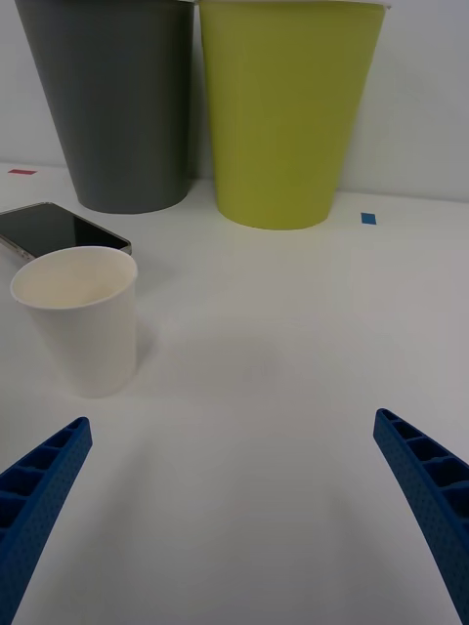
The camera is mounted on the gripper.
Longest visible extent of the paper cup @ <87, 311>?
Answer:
About 94mm.
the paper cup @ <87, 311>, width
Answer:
About 62mm.
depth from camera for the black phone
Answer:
About 372mm.
